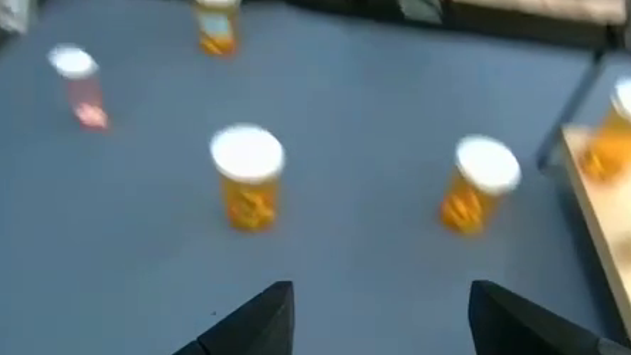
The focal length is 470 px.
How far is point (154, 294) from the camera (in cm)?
30.4
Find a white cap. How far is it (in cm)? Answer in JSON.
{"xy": [246, 149], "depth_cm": 31.0}
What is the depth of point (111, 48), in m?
0.462
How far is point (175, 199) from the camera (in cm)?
35.5
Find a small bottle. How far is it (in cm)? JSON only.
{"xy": [73, 61], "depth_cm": 35.2}
